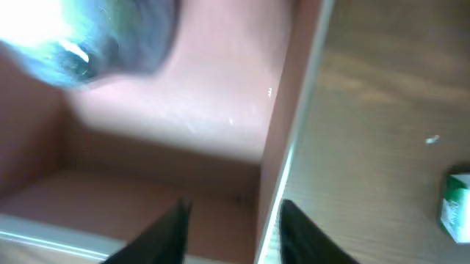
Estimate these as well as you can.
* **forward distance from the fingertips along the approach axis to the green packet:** 80 millimeters
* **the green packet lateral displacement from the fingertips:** 186 millimeters to the right
